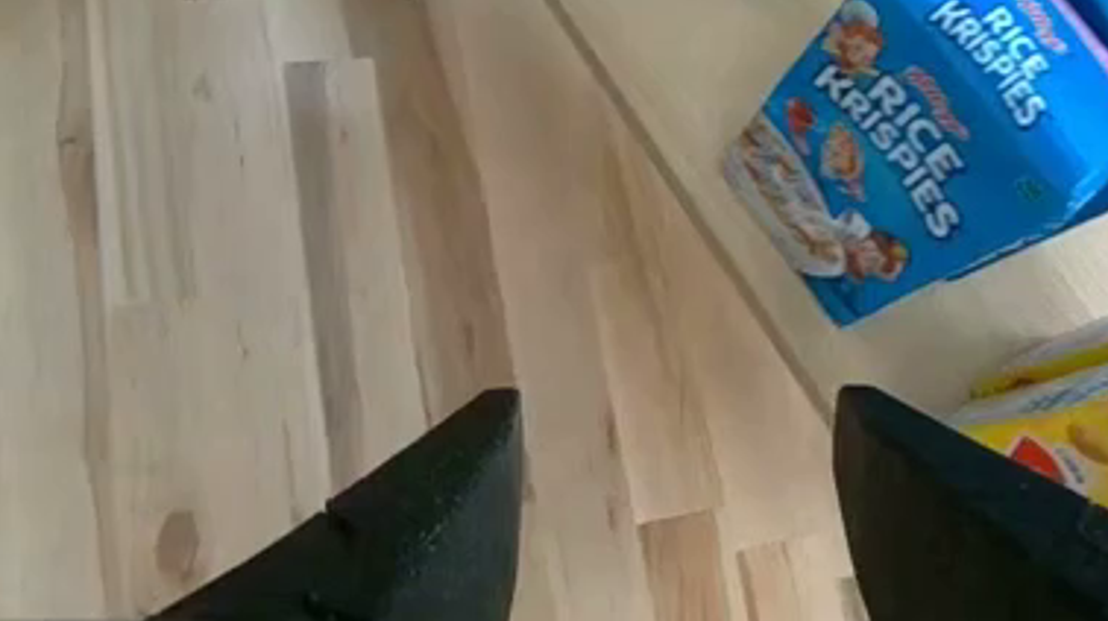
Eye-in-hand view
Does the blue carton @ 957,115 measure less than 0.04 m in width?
No.
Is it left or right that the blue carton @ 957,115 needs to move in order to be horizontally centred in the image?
Left.
